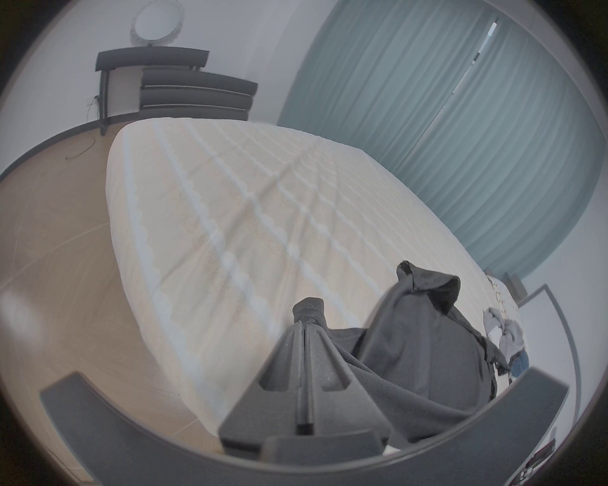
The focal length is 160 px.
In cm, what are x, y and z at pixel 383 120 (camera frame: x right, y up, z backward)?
(74.4, 113.3, -120.4)

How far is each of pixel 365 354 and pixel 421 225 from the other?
2.007 ft

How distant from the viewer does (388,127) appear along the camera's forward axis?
47.74 inches

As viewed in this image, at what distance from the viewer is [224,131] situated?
344 mm

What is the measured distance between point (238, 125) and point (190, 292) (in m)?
0.497

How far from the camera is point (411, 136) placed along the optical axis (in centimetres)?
112.6

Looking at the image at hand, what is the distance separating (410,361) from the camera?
0.153 meters

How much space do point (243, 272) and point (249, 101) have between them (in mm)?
2173

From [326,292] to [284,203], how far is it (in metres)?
0.150

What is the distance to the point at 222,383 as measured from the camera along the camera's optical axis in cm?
9.1

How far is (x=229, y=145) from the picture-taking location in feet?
1.005

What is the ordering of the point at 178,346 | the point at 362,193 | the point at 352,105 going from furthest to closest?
1. the point at 352,105
2. the point at 362,193
3. the point at 178,346

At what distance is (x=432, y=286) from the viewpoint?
223 millimetres

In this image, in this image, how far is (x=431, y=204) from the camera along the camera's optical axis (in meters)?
1.245

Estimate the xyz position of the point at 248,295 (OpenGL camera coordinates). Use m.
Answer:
(-0.051, -0.049, -0.143)

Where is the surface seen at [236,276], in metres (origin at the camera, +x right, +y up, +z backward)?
(-0.065, -0.032, -0.149)

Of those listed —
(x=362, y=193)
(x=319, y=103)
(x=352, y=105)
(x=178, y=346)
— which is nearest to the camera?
(x=178, y=346)

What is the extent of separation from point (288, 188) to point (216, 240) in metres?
0.170

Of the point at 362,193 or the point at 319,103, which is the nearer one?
the point at 362,193

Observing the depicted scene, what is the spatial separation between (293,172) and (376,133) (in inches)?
58.66

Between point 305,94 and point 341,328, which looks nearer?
point 341,328

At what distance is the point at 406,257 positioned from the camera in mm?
326

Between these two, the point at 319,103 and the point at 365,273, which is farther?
the point at 319,103
